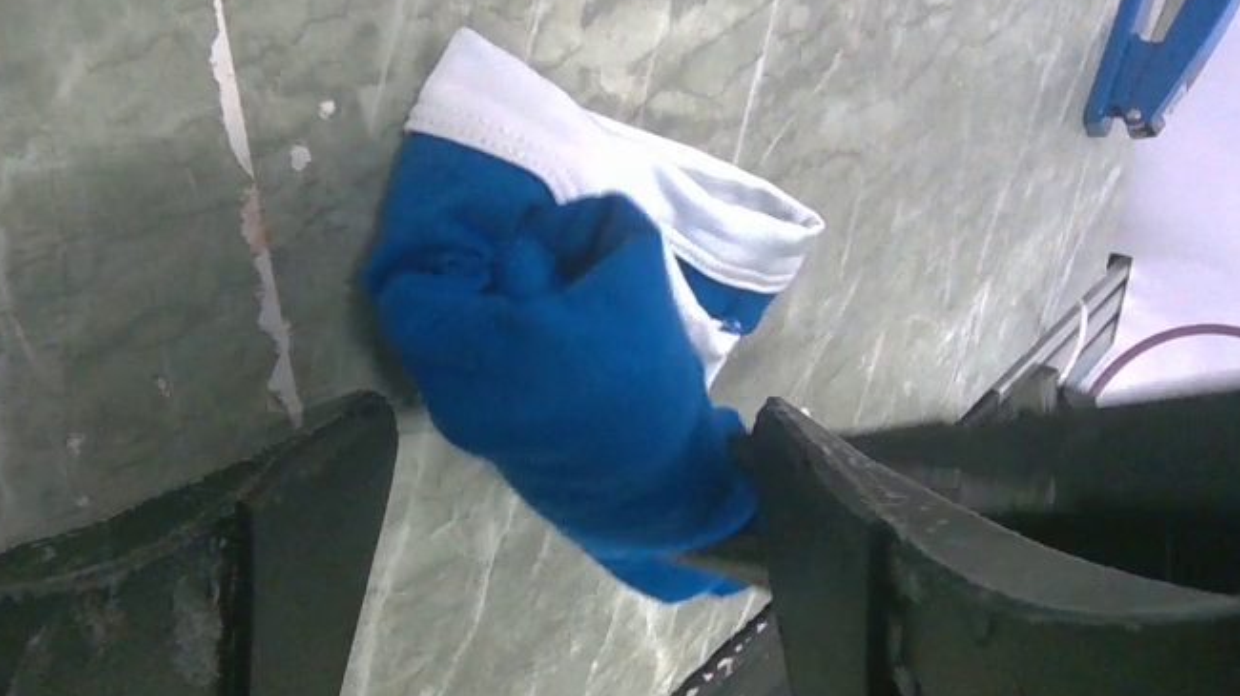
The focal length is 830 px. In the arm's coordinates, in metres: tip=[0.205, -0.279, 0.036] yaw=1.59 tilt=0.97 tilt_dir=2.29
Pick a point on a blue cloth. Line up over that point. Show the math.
Blue cloth: at (519, 277)
Where the gripper would land: (470, 367)
Gap right in the picture ≈ -0.013 m (measured in the arm's xy plane; from this camera angle, the point appears right of the landing spot)
Gap up in the picture ≈ 0.028 m
Picture right, in the arm's axes = (cos(yaw), sin(yaw)) = (cos(1.59), sin(1.59)) = (-0.019, 1.000)
Picture up, in the arm's axes = (-sin(yaw), cos(yaw)) = (-1.000, -0.019)
Move = gap right * picture right + gap up * picture up = -0.013 * (-0.019, 1.000) + 0.028 * (-1.000, -0.019) = (-0.028, -0.014) m
Goal = tip + move = (0.205, -0.279) + (-0.028, -0.014) = (0.177, -0.293) m
Distance to move = sqrt((-0.028)^2 + (-0.014)^2) = 0.031 m
Already lined up (within 0.02 m)? 0.031 >= 0.02, so no
